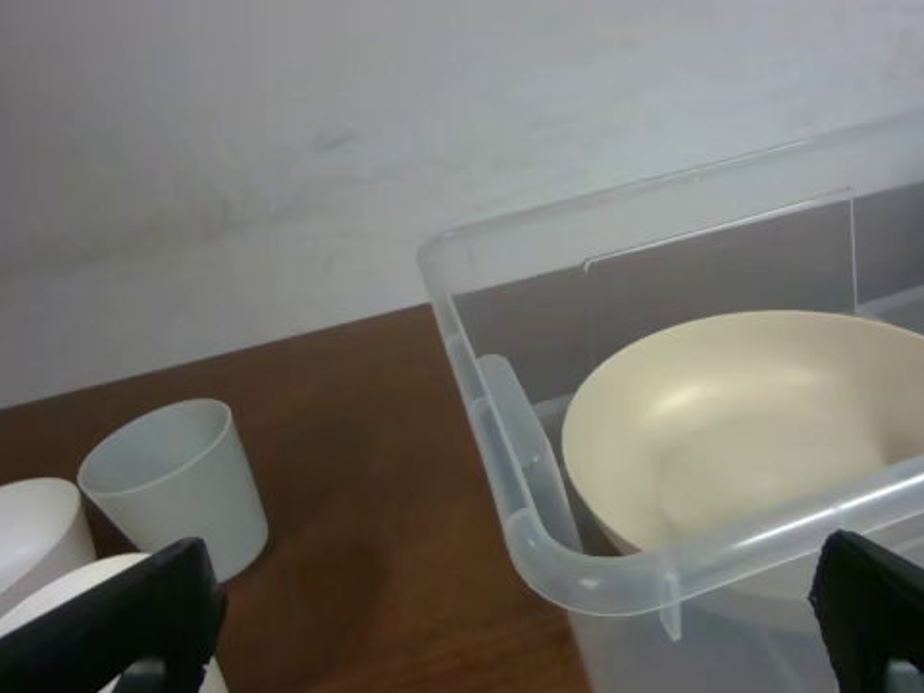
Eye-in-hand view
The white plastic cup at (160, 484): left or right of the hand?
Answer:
left
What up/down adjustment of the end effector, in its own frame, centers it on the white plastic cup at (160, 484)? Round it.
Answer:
11 cm down
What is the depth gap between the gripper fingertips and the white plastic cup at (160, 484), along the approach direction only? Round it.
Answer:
16 cm
